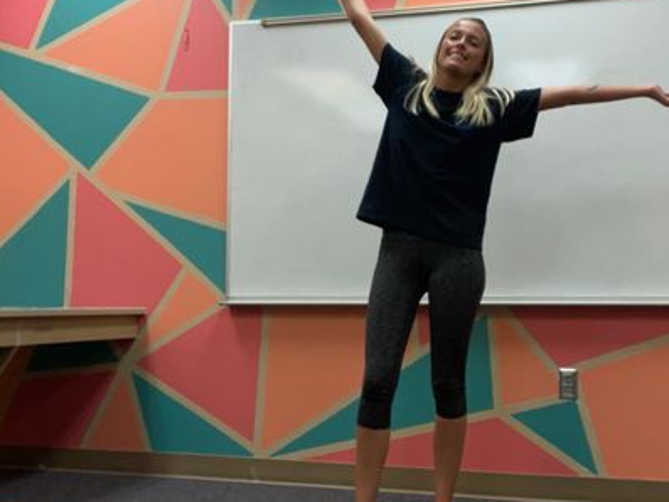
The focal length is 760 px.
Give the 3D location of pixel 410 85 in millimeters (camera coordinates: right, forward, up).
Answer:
(215, 2128, 465)

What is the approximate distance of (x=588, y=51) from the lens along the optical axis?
8.35 feet

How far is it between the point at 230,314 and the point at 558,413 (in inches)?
49.2

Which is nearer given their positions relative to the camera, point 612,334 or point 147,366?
point 612,334

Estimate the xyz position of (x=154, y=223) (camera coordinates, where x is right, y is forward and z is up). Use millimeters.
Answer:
(-695, 3047, 108)

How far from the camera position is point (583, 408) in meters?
2.48

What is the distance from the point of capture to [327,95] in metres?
2.84

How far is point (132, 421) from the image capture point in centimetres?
302

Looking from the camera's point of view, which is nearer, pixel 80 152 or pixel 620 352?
pixel 620 352

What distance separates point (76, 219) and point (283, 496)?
1395 mm

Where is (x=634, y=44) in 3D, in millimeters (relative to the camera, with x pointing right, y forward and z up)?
(1013, 2498, 697)

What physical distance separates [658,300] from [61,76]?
247cm

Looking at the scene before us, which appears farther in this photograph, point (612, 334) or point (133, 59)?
point (133, 59)

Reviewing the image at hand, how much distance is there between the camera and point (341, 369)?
2751mm

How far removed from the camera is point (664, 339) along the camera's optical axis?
95.0 inches

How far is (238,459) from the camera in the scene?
2.86 meters

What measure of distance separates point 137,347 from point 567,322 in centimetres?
164

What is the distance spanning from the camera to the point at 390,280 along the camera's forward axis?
1990mm

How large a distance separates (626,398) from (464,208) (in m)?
0.96

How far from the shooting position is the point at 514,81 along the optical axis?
2.62 meters

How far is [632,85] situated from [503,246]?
68cm
